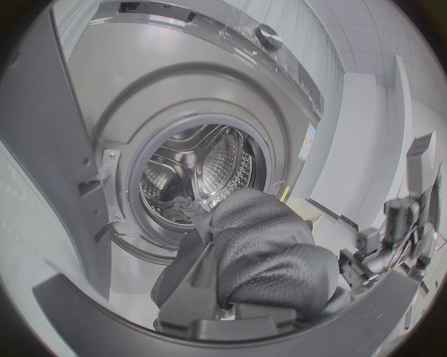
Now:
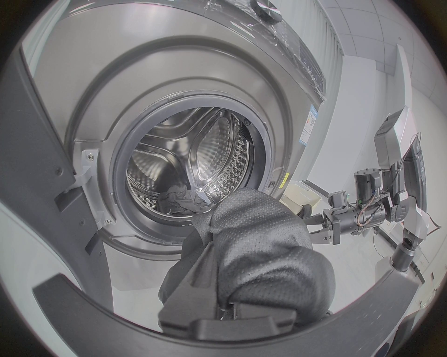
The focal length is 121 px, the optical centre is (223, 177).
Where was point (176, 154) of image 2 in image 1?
[184, 166]
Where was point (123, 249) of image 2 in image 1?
[126, 248]
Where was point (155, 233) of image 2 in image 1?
[159, 235]
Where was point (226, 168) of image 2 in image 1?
[230, 182]
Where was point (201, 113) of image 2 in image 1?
[209, 130]
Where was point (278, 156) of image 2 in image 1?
[278, 170]
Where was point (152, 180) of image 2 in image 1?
[158, 189]
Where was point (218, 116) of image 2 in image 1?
[224, 133]
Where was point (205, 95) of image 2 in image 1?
[215, 114]
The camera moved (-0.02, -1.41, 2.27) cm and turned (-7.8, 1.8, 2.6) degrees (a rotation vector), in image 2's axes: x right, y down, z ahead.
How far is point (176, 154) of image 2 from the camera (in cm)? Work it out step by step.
Same point in image 1: (184, 166)
Lens distortion: small
With the camera's turn undone = (184, 166) rotated by (7.8, -1.8, -2.6) degrees = (178, 151)
Shift in y = 151 - 154 = -3 px, too small to triangulate
Estimated depth: about 44.1 cm
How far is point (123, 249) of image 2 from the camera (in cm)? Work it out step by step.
Same point in image 1: (126, 248)
Lens distortion: too large to triangulate
Estimated depth: about 18.3 cm
